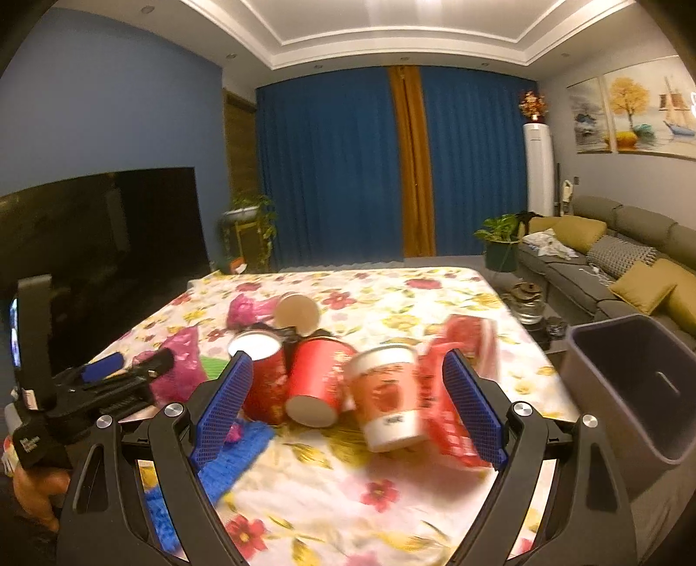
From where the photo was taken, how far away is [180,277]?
145.8 centimetres

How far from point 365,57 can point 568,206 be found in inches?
110.12

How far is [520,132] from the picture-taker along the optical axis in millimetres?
2361

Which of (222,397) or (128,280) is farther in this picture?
(128,280)

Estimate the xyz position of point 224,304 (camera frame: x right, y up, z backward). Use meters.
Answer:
(-0.274, -0.045, -0.562)

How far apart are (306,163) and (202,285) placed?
2.611 meters

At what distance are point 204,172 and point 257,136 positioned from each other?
51.88 inches

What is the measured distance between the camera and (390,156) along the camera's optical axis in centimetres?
276.6

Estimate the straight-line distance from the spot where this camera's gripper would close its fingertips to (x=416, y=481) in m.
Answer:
0.142

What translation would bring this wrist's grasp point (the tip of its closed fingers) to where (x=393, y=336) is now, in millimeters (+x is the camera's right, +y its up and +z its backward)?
(69, -39, -260)

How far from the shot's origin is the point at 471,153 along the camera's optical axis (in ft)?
8.524

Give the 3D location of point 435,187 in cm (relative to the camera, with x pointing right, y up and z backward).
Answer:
(100.9, 111.1, -280.6)

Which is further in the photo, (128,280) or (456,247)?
(456,247)

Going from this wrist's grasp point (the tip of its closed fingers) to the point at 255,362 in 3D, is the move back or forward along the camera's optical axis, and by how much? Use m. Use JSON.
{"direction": "forward", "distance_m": 0.090}

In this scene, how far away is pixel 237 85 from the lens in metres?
2.186

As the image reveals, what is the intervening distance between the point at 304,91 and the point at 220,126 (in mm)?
1212

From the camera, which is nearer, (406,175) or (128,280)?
(128,280)

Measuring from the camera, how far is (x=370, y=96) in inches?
100.11

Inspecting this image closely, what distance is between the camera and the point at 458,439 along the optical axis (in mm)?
159

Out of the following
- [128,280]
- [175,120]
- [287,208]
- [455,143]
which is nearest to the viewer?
[128,280]

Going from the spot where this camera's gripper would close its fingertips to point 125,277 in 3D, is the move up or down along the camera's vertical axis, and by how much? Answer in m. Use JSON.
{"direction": "up", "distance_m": 0.074}

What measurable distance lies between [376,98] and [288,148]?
1.203 meters

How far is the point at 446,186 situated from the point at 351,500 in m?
3.139

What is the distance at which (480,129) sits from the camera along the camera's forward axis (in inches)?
97.19

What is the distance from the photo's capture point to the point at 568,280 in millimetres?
1313

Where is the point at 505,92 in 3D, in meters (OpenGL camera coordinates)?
(1.948, 2.367, -2.219)

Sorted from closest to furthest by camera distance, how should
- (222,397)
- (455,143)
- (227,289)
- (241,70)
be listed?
(222,397) → (227,289) → (241,70) → (455,143)
